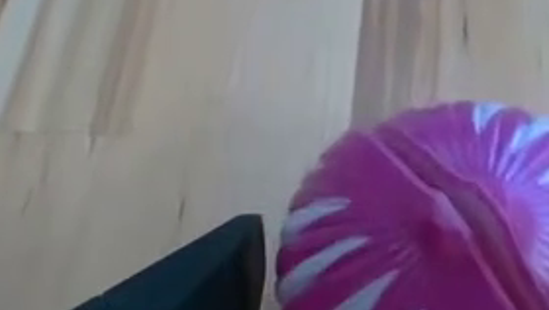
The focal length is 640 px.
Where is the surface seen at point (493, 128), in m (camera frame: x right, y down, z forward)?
(0.030, -0.004, 0.085)

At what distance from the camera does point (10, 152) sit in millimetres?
149

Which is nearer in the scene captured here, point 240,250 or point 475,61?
point 240,250

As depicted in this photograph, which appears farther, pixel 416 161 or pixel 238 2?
pixel 238 2

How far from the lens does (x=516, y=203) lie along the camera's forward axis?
3.11 inches

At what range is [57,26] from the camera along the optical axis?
0.530 feet

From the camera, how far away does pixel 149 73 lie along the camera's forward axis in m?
0.15

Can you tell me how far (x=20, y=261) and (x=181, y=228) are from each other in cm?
3.2

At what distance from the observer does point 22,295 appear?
0.439 feet

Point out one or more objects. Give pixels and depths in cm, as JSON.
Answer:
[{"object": "magenta striped produce", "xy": [463, 285], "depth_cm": 7.7}, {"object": "counter", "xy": [30, 12], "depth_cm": 16.5}]

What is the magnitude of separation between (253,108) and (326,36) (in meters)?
0.02

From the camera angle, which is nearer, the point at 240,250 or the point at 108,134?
the point at 240,250

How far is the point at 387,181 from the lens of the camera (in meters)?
0.09

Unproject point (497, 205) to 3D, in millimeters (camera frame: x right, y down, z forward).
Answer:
(28, 6, 79)

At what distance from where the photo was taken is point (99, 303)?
0.259ft

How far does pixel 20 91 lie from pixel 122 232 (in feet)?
0.15

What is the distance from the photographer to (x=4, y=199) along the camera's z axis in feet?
0.47

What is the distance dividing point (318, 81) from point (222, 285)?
6.3cm
